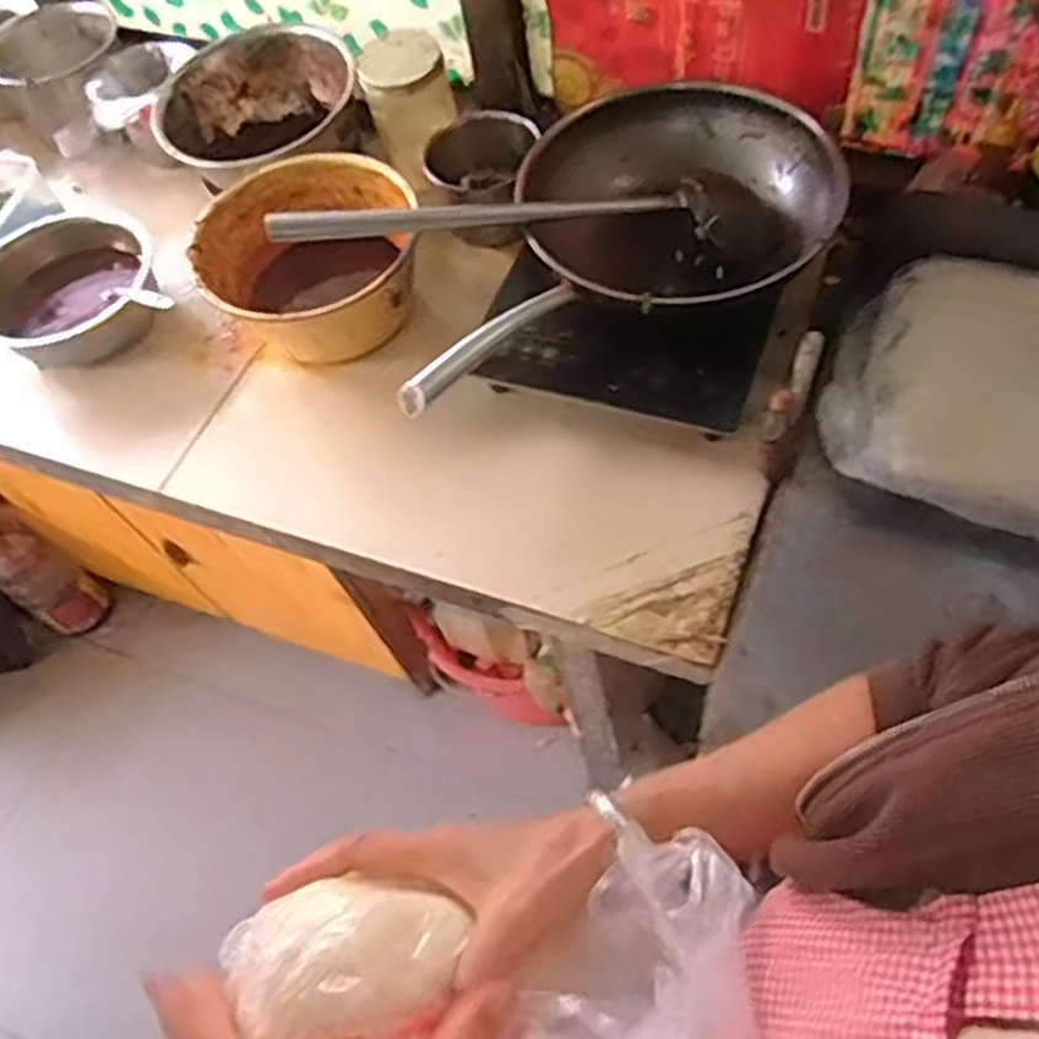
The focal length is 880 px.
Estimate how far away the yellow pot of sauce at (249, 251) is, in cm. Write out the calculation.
Opposite edges: (186, 259), (412, 259)
True size ≈ 25.6 cm
Apparent size = 412 - 186 = 226 px
Depth = focal length · true size / apparent size = 880 · 25.6 / 226 = 99.7 cm
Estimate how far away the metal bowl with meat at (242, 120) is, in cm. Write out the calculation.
Opposite edges: (152, 136), (356, 72)
True size ≈ 27.1 cm
Apparent size = √((356 - 152)² + (136 - 72)²) = 214 px
Depth = focal length · true size / apparent size = 880 · 27.1 / 214 = 111.4 cm
